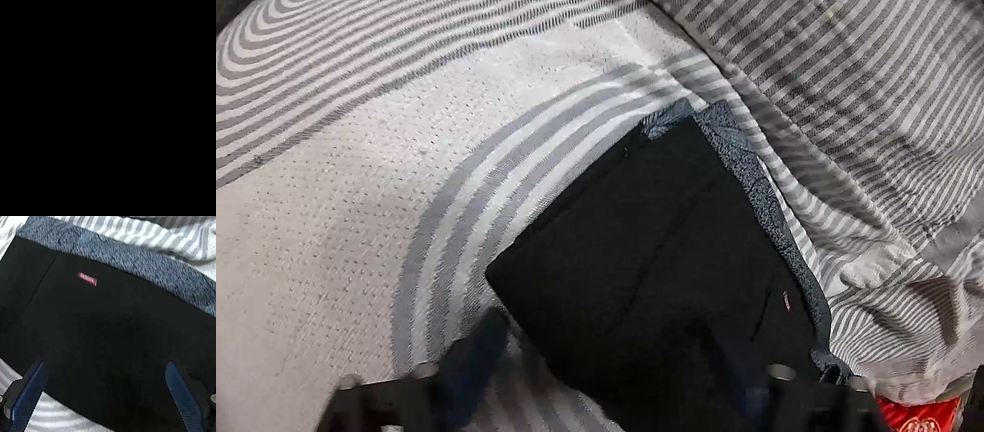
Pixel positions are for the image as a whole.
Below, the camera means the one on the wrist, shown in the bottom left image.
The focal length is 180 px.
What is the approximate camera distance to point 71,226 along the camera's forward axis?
20.1 cm

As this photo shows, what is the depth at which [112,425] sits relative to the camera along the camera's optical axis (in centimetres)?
16.9

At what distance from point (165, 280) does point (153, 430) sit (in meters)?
0.16

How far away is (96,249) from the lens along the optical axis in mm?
186

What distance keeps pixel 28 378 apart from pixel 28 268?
0.529 feet

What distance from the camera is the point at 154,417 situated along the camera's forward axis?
16.6cm

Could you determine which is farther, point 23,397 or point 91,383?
point 91,383

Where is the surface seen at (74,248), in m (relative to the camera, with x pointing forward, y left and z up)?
(0.192, 0.038, 0.085)

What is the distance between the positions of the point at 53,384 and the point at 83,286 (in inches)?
4.42

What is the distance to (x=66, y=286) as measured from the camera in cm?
19.5

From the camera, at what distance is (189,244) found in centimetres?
19.6

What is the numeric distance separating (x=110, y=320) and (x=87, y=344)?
0.115 ft

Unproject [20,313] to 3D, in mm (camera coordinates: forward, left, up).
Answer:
(205, 107, 12)

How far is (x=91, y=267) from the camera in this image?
18.8cm

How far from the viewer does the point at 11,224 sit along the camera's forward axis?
264 millimetres

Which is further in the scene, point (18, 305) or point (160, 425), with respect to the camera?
point (18, 305)

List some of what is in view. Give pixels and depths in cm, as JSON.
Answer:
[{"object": "pants", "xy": [125, 349], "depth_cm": 18.5}, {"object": "tiny red tag", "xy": [87, 278], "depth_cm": 18.9}]

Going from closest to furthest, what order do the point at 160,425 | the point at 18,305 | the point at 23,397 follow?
the point at 23,397, the point at 160,425, the point at 18,305
